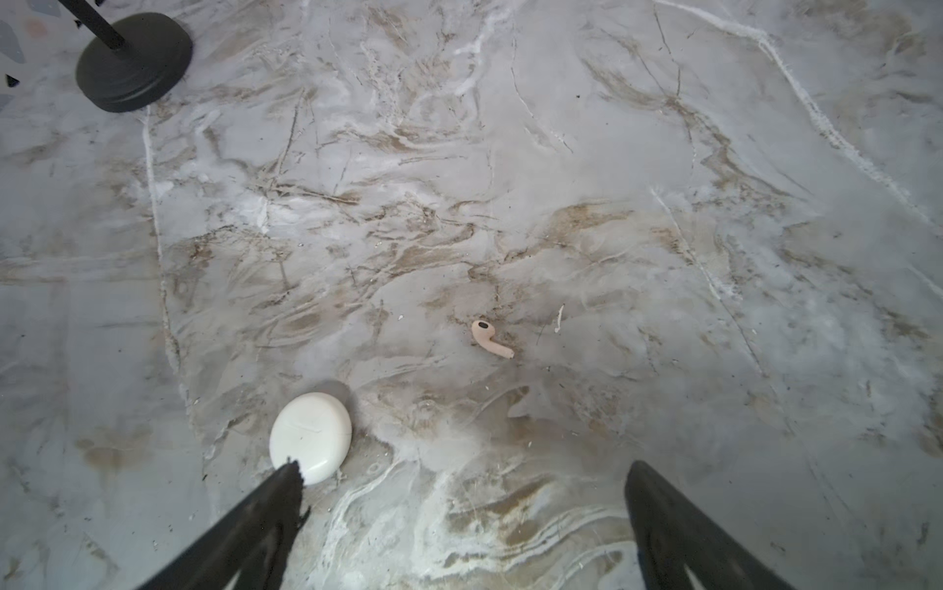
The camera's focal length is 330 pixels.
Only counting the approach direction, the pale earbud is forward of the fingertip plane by 12.0 cm.
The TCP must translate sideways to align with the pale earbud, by 1.4 cm right.
